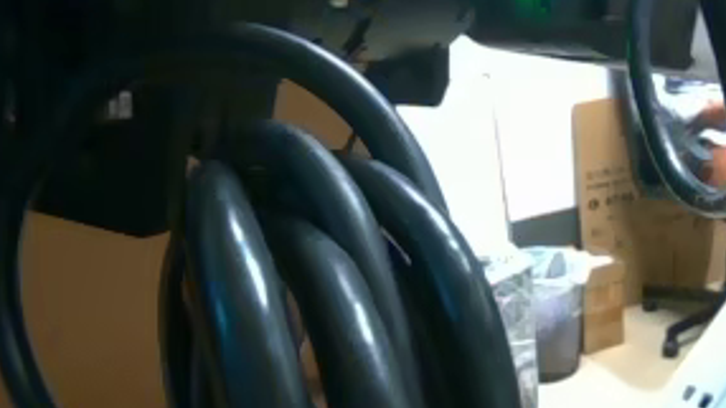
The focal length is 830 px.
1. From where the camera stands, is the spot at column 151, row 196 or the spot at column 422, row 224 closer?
The spot at column 422, row 224 sits closer.
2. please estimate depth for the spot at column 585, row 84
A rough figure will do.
It's about 105 in away.
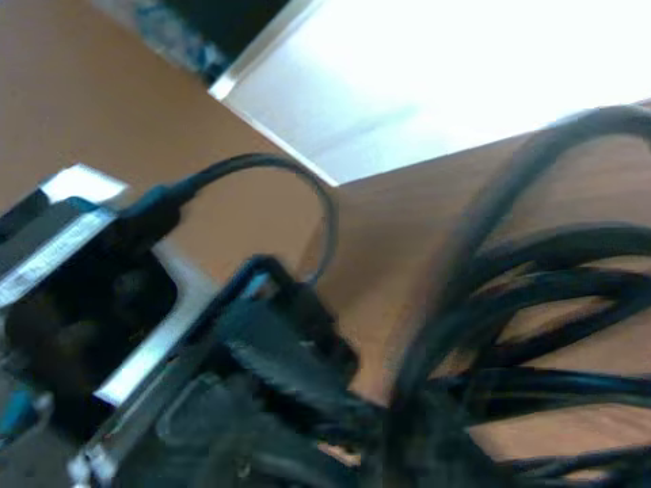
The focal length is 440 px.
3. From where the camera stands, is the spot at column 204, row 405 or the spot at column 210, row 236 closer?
The spot at column 204, row 405 sits closer.
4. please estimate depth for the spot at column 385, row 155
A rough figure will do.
It's about 37 in away.
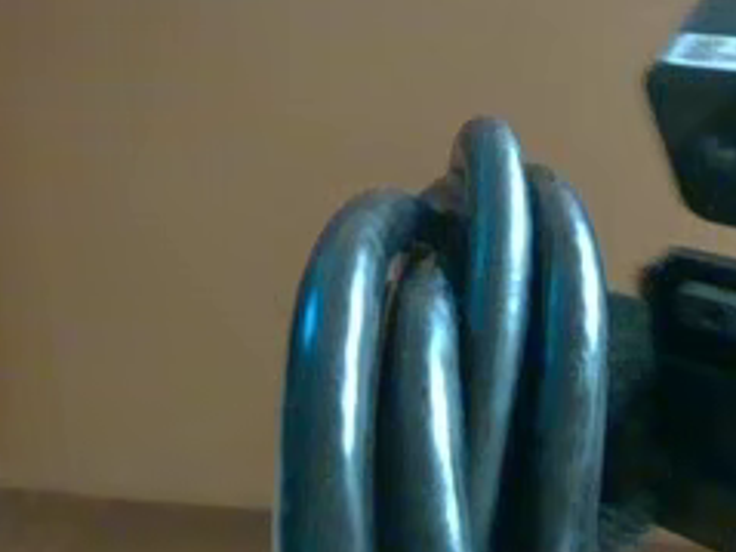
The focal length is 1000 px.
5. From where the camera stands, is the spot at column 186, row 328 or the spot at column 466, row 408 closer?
The spot at column 466, row 408 sits closer.
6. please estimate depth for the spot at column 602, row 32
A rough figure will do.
It's about 32 in away.
